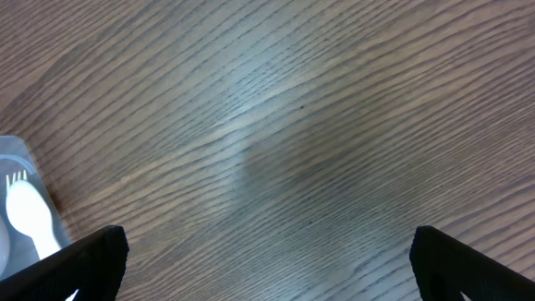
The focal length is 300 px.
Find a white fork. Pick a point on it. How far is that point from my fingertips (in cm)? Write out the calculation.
Where the fingertips would meet: at (263, 243), depth ≈ 9.5 cm
White fork: at (30, 212), depth ≈ 25.6 cm
Forward = object depth - fingertip depth = 25.6 - 9.5 = 16.1 cm
Right of the fingertips ≈ -20.2 cm
Down from the fingertips ≈ 3.3 cm
Total distance = sqrt(forward^2 + right^2 + down^2) = sqrt(16.1^2 + (-20.2)^2 + 3.3^2) = 26.0 cm
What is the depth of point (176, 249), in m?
0.266
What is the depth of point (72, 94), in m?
0.263
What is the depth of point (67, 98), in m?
0.263
